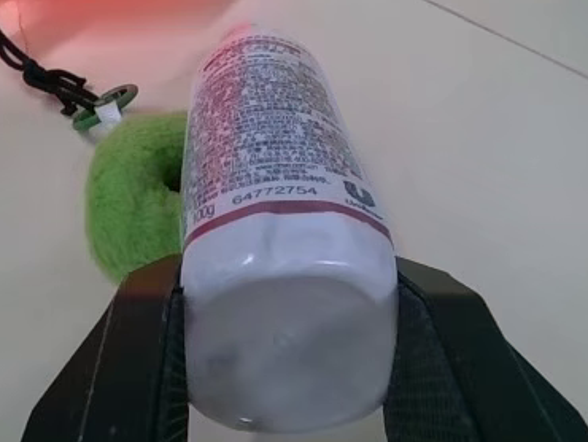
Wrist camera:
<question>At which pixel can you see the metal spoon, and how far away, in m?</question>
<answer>I can't tell, because I don't see any metal spoon.</answer>
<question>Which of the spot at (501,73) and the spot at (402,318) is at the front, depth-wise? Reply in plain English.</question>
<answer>Pretty sure it's the spot at (402,318).</answer>
